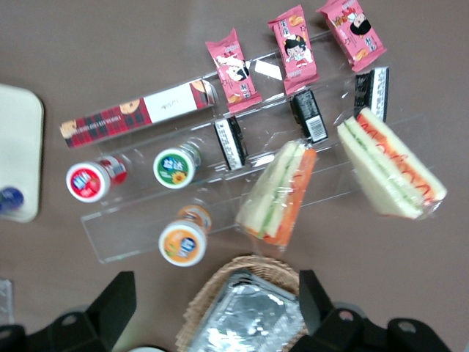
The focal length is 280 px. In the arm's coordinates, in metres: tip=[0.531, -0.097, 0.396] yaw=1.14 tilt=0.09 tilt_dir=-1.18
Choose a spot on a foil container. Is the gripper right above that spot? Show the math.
Foil container: pixel (253, 316)
Going straight down, the gripper lands at: (245, 163)
Gap right in the picture: about 0.011 m
Gap up in the picture: about -0.287 m
Picture right, in the arm's axes = (cos(yaw), sin(yaw)) = (cos(1.14), sin(1.14)) = (0.418, 0.909)
Picture up, in the arm's axes = (-sin(yaw), cos(yaw)) = (-0.909, 0.418)
Move = gap right * picture right + gap up * picture up = 0.011 * (0.418, 0.909) + (-0.287) * (-0.909, 0.418) = (0.265, -0.110) m
New position = tip + move = (0.531, -0.097) + (0.265, -0.110) = (0.796, -0.207) m
Distance to move = sqrt(0.265^2 + (-0.110)^2) = 0.287 m
Lined up (within 0.02 m)? 0.287 >= 0.02, so no
